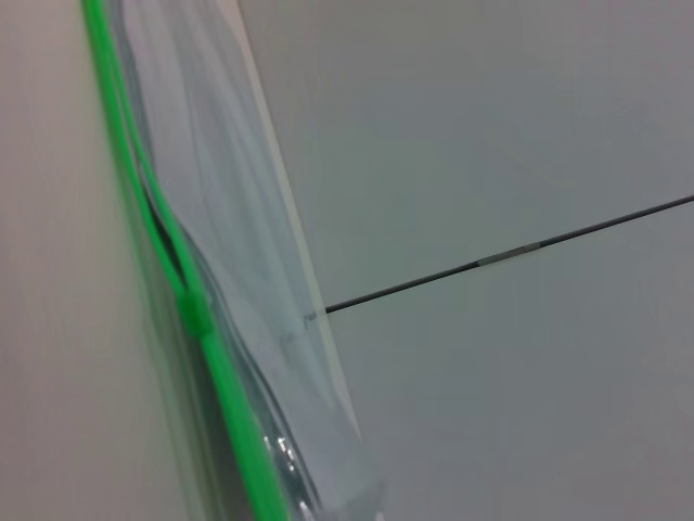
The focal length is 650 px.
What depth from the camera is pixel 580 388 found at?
431 millimetres

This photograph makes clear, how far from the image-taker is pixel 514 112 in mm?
468

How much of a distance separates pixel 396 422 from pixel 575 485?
0.12 m

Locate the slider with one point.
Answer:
(196, 315)

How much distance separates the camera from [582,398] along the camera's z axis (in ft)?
1.41

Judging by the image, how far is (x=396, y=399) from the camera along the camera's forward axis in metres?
0.45

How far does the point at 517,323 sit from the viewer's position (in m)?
0.44

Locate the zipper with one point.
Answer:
(233, 424)

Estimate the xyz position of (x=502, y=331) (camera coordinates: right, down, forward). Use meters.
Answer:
(0.100, 0.047, 0.444)

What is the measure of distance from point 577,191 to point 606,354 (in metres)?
0.11

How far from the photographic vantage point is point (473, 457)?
43.6cm

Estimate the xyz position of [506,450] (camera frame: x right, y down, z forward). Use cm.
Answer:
(10.0, 12.4, 43.3)

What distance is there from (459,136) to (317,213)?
11.6 cm

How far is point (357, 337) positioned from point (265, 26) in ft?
0.83

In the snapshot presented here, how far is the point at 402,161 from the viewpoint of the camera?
1.550 feet

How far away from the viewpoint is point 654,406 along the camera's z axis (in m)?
0.42
